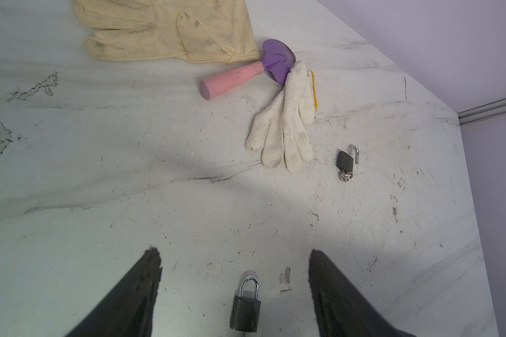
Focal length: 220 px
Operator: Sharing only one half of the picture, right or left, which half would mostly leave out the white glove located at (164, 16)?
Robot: Right.
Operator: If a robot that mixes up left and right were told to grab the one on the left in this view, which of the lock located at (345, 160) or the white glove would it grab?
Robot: The lock.
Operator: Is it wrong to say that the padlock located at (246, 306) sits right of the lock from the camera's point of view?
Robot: Yes.
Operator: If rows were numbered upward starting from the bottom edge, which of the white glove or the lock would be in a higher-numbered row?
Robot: The white glove.
